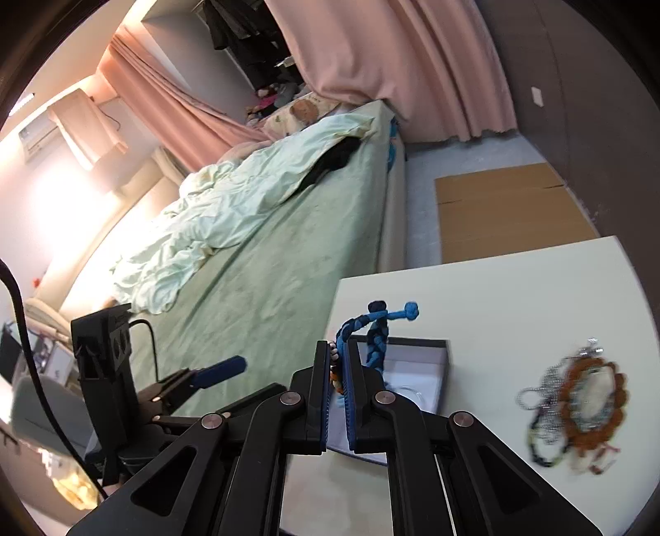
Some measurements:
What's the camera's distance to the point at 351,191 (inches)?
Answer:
23.4
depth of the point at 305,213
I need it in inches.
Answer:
24.3
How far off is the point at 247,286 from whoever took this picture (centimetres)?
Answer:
52.4
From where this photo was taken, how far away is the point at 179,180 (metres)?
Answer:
1.976
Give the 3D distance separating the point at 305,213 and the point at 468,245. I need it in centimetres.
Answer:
62.8
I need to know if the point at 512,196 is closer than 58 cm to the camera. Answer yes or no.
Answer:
No
